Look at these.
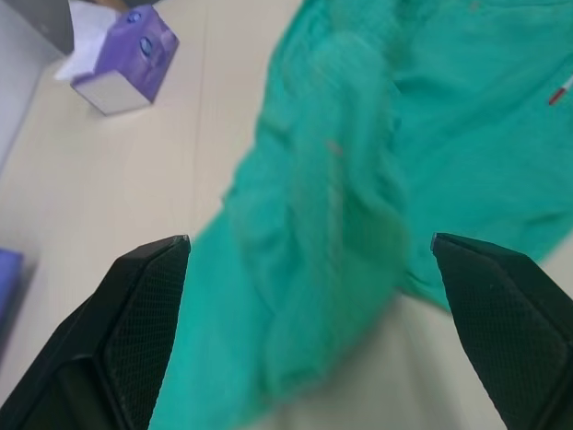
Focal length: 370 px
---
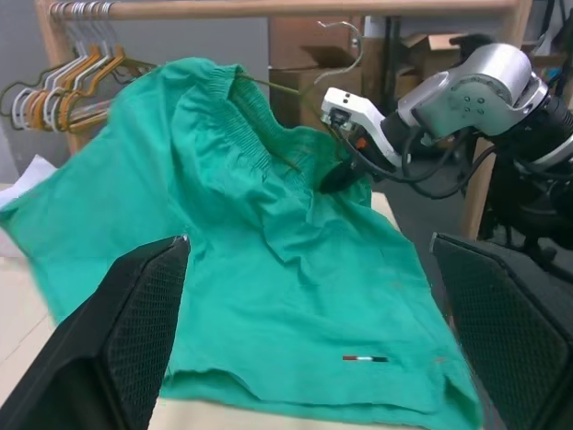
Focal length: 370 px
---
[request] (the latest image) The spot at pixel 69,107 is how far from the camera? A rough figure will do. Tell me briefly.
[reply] 574 mm from the camera.
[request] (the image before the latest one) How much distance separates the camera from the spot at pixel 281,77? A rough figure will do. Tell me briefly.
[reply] About 325 mm from the camera.
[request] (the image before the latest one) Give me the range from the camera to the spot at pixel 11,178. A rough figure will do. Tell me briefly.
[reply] Estimated at 568 mm.
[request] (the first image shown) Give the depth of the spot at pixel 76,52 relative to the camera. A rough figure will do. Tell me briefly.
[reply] Looks like 471 mm.
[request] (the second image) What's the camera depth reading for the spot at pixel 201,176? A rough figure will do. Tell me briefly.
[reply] Estimated at 389 mm.
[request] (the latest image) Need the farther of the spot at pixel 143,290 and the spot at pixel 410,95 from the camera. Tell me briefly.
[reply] My answer is the spot at pixel 410,95.
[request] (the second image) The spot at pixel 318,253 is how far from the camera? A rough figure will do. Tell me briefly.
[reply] That's 411 mm.
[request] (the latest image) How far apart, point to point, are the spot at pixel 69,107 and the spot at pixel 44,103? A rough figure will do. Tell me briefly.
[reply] approx 34 mm
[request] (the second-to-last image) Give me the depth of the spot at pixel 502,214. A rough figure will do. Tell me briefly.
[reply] I'd say 187 mm.
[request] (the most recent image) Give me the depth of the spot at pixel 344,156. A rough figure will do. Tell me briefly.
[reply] I'd say 423 mm.
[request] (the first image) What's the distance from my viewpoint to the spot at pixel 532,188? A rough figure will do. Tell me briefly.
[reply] 185 mm or so.
